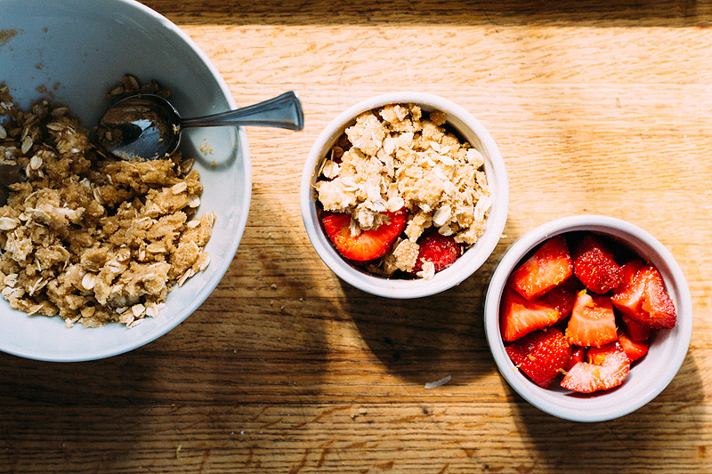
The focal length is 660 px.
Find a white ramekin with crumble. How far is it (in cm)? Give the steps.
Position in the image: (405, 196)
Edge pixels: (307, 233), (501, 158)
Size in pixels = sqrt((501 - 307)**2 + (233 - 158)**2) = 208 px
Real size ~ 9.1 cm
Depth = focal length * real size / size in pixels = 660 * 9.1 / 208 = 28.9 cm
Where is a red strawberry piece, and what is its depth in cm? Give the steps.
Position in the image: (366, 237)
Edge pixels: (328, 237), (400, 234)
Size in pixels = sqrt((400 - 328)**2 + (237 - 234)**2) = 72 px
Real size ~ 3.1 cm
Depth = focal length * real size / size in pixels = 660 * 3.1 / 72 = 28.4 cm
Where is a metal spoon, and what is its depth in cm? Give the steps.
Position in the image: (166, 125)
Edge pixels: (97, 132), (302, 111)
Size in pixels = sqrt((302 - 97)**2 + (132 - 111)**2) = 206 px
Real size ~ 9.2 cm
Depth = focal length * real size / size in pixels = 660 * 9.2 / 206 = 29.5 cm
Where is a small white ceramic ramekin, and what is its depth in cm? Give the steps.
Position in the image: (467, 258)
Edge pixels: (314, 245), (501, 156)
Size in pixels = sqrt((501 - 314)**2 + (245 - 156)**2) = 207 px
Real size ~ 9.0 cm
Depth = focal length * real size / size in pixels = 660 * 9.0 / 207 = 28.7 cm
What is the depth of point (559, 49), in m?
0.336
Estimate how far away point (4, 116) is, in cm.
28.9
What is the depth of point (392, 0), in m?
0.333
